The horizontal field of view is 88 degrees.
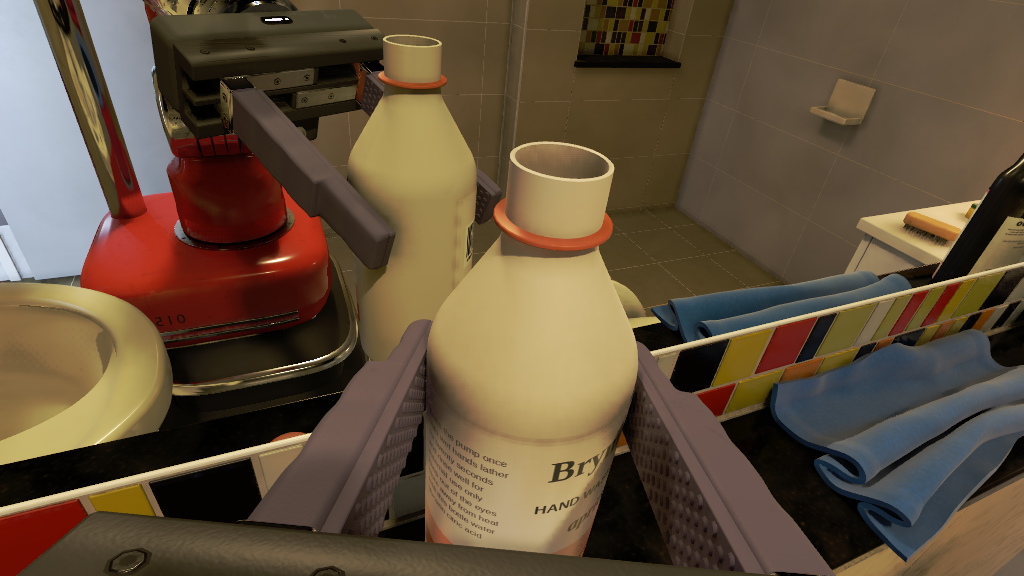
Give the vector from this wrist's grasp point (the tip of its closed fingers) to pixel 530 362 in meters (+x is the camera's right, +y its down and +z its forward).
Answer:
(0.000, -0.008, -0.066)

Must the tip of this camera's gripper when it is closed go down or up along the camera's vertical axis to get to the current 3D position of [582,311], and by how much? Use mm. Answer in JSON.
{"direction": "up", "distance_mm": 21}

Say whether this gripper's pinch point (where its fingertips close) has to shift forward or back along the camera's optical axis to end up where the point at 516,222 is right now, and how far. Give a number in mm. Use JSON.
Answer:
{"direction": "back", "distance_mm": 69}

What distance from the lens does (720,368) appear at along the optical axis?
1.236 ft

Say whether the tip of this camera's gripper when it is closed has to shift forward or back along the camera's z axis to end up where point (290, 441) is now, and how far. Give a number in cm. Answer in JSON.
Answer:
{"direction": "forward", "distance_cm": 4.7}

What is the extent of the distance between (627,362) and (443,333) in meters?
0.054

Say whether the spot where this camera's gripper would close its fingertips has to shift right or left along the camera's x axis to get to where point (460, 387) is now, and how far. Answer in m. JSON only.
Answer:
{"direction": "left", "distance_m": 0.020}

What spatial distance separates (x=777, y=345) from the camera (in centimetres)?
39.1

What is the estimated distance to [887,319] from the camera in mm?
441

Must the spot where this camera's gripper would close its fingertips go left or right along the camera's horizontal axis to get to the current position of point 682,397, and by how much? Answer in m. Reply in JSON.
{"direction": "right", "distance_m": 0.045}

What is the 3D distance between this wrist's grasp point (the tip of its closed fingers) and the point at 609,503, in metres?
0.191

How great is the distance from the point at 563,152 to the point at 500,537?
0.123m

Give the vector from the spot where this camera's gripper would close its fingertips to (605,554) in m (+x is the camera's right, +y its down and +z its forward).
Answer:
(0.051, 0.133, 0.113)

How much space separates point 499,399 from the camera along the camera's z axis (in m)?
0.143

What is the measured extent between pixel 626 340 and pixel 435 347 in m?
0.057

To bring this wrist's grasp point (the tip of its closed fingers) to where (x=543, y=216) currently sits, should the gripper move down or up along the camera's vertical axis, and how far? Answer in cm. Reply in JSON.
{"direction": "up", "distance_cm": 4.5}

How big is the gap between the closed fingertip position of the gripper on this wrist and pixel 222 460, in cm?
15.1

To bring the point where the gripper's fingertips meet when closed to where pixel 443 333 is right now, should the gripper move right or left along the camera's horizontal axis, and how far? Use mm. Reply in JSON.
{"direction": "left", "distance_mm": 26}

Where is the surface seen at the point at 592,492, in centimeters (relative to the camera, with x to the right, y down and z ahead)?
(2.6, 6.7, 17.4)

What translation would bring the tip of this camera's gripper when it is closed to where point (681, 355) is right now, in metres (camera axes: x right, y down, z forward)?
(0.105, 0.016, 0.141)
